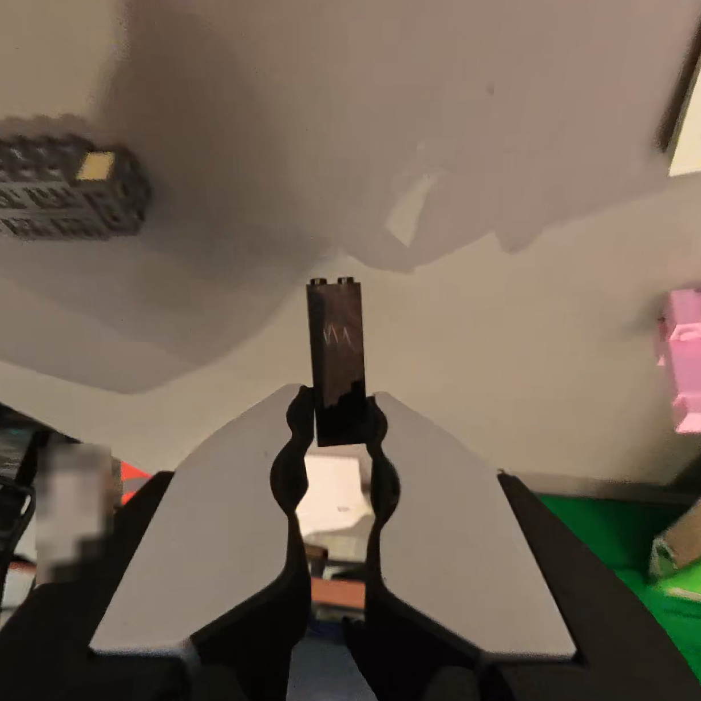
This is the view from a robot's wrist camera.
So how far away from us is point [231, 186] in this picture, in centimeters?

14.1 cm.

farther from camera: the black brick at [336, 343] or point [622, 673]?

The black brick at [336, 343].

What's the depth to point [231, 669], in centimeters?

5.3 cm.

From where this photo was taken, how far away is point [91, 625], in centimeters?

5.8 cm.

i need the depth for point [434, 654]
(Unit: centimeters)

6.0 cm.

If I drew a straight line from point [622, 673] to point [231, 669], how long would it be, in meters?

0.051 m.

